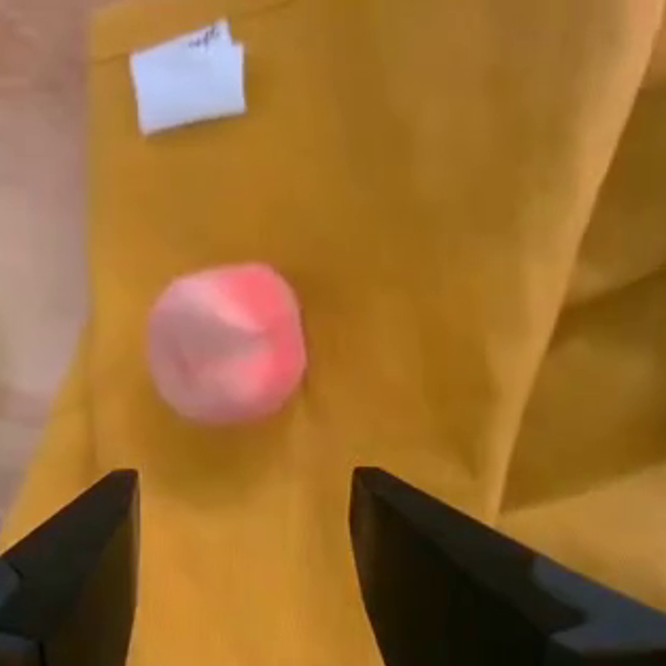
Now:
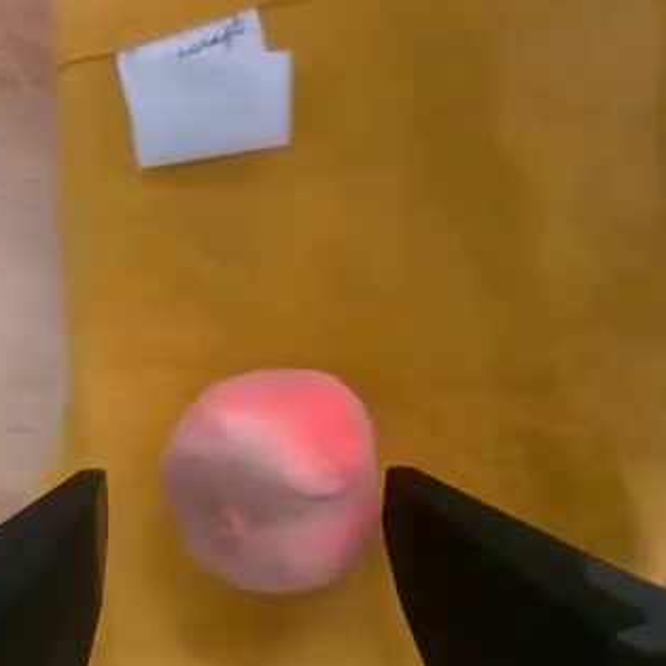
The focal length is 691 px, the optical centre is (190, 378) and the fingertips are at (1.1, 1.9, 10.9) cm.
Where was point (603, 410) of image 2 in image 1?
[461, 289]
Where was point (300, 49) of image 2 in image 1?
[251, 44]
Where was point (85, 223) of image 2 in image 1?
[103, 176]
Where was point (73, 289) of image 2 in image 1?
[91, 224]
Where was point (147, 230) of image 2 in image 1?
[147, 178]
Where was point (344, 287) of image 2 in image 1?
[283, 213]
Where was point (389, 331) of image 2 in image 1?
[313, 243]
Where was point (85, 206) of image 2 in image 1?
[104, 164]
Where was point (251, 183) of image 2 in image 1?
[220, 142]
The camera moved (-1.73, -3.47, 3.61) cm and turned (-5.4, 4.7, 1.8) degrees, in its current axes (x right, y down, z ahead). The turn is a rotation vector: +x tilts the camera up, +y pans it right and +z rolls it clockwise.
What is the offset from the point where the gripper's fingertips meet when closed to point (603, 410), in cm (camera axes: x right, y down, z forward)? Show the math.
In image 1: (461, 289)
Lens distortion: small
Without the rotation = (461, 289) rotated by (5.4, -4.7, -1.8) degrees = (398, 218)
Parallax in x = 398 - 603 = -205 px
Pixels from centre = 398 - 190 = 208 px
Depth = (focal length * move right - pixels from centre * move ahead) / parallax = (691 * (-1.73) - 208 * 3.61) / (-205) = (-1195.43 - 750.88) / (-205) = -1946.31 / (-205) = 9.5 cm
Right of the camera = (x - centre x) * depth / focal length = (603 - 190) * 9.5 / 691 = 5.7 cm
Down from the camera = (y - centre y) * depth / focal length = (410 - 378) * 9.5 / 691 = 0.4 cm
From the fingertips = (right, down, depth) - fingertips = (5.7, 0.4, 9.5) - (1.1, 1.9, 10.9) = (4.6, -1.5, -1.4) cm
Between the fingers? no
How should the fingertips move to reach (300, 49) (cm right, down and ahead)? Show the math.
In image 1: (251, 44)
Lens distortion: small
Without the rotation = (251, 44) rotated by (5.4, -4.7, -1.8) degrees = (184, -40)
Parallax in x = 184 - 300 = -116 px
Pixels from centre = 184 - 190 = -6 px
Depth = (focal length * move right - pixels from centre * move ahead) / parallax = (691 * (-1.73) - (-6) * 3.61) / (-116) = (-1195.43 - (-21.66)) / (-116) = -1173.77 / (-116) = 10.1 cm
Right of the camera = (x - centre x) * depth / focal length = (300 - 190) * 10.1 / 691 = 1.6 cm
Down from the camera = (y - centre y) * depth / focal length = (49 - 378) * 10.1 / 691 = -4.8 cm
From the fingertips = (right, down, depth) - fingertips = (1.6, -4.8, 10.1) - (1.1, 1.9, 10.9) = (0.5, -6.7, -0.8) cm
Between the fingers? no
